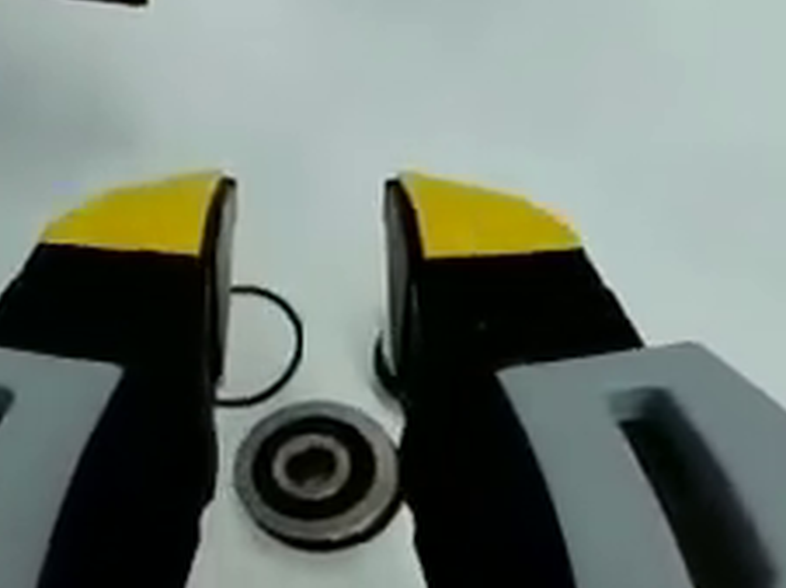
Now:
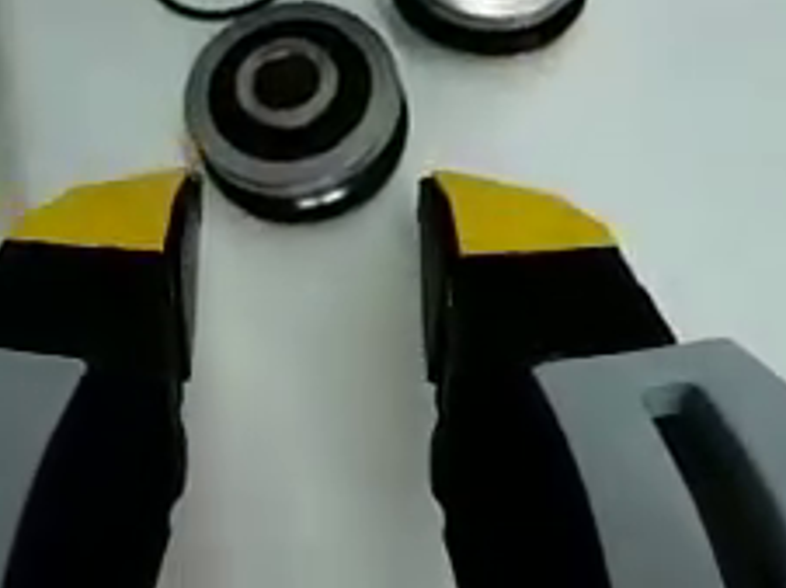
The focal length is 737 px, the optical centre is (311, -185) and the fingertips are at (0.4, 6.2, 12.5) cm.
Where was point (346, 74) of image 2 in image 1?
[355, 456]
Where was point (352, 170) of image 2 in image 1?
[373, 522]
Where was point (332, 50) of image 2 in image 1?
[342, 438]
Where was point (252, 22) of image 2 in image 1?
[275, 418]
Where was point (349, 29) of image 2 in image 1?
[351, 419]
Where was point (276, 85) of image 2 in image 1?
[303, 469]
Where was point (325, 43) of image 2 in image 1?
[335, 434]
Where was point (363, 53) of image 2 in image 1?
[364, 436]
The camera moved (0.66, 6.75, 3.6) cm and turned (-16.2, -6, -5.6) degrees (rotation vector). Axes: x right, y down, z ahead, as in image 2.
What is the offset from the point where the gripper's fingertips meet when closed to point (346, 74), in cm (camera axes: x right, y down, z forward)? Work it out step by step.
In image 1: (355, 456)
Lens distortion: too large to triangulate
Estimated depth: about 13.3 cm
Right of the camera: about 0.6 cm
Down from the camera: about 4.9 cm
Offset = (right, down, depth) - fingertips = (0.6, 4.9, 13.3) - (0.4, 6.2, 12.5) = (0.2, -1.3, 0.8) cm
If I closed now, would that point be between the fingertips? maybe
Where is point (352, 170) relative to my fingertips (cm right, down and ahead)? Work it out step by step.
In image 1: (373, 522)
Lens distortion: too large to triangulate
Estimated depth: about 12.1 cm
Right of the camera: about 0.7 cm
Down from the camera: about 6.3 cm
Offset = (right, down, depth) - fingertips = (0.7, 6.3, 12.1) - (0.4, 6.2, 12.5) = (0.3, 0.1, -0.4) cm
If I closed now, would that point be between the fingertips? yes
